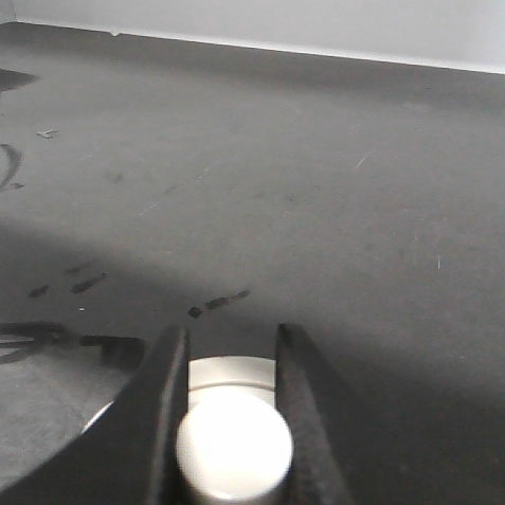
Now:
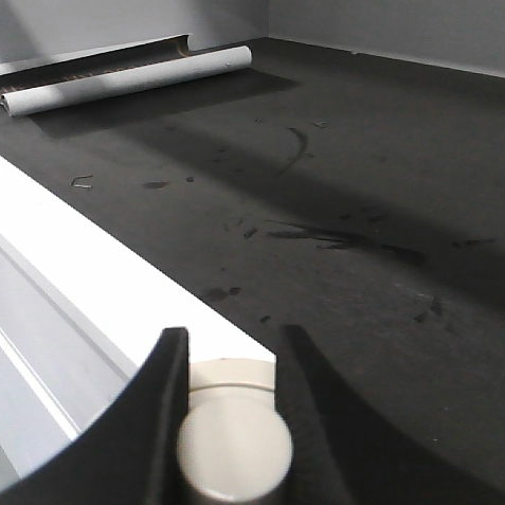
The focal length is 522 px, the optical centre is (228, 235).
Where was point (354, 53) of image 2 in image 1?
[114, 34]
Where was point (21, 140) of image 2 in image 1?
out of view
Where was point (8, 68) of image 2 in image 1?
out of view
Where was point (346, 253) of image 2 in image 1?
[19, 370]
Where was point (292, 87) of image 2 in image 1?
[25, 84]
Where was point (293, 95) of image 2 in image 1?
[23, 95]
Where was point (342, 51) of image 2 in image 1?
[101, 32]
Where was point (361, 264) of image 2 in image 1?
[38, 389]
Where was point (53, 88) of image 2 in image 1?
out of view
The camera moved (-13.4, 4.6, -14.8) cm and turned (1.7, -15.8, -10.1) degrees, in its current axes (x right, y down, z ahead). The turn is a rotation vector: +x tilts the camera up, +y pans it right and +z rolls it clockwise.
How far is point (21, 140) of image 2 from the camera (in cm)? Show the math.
Same point in image 1: out of view, so can't triangulate
Estimated depth: about 66.4 cm
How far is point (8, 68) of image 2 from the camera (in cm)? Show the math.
Same point in image 1: out of view, so can't triangulate
Estimated depth: about 84.9 cm
